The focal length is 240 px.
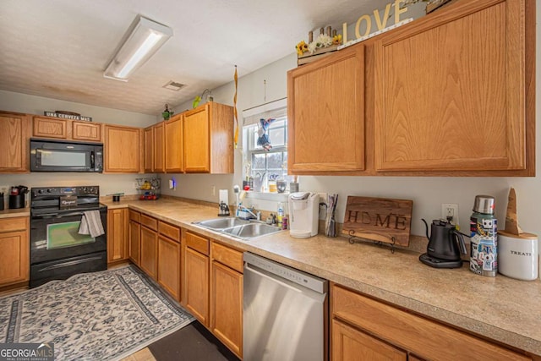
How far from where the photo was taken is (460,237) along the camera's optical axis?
1.20 metres

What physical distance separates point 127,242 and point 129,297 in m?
1.12

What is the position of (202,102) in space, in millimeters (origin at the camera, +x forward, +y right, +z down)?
(3350, -940, -1075)

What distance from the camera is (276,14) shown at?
168cm

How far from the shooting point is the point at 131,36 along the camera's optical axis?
1.82 metres

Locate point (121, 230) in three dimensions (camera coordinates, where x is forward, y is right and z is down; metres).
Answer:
(3.48, -2.14, 0.72)

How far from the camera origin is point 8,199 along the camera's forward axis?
121 inches

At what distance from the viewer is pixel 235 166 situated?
2844mm

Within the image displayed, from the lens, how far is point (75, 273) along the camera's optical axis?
3.05 m

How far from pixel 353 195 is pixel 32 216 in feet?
11.5

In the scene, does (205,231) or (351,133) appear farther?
(205,231)

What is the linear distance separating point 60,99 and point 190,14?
305cm

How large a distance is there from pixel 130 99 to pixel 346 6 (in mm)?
3179

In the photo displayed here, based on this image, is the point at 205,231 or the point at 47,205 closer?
the point at 205,231

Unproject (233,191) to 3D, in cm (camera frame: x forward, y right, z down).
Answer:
(281, -43, 13)

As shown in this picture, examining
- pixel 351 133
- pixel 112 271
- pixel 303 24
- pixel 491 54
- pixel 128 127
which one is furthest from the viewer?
pixel 128 127

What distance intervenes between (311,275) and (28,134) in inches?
151

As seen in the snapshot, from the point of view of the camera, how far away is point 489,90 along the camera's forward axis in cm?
99

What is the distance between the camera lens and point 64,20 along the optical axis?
1726mm

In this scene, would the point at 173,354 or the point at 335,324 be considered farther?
the point at 173,354

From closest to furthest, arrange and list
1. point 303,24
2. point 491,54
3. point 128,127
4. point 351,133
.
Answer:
1. point 491,54
2. point 351,133
3. point 303,24
4. point 128,127

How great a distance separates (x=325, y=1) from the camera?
1540 millimetres

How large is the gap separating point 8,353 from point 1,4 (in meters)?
2.41
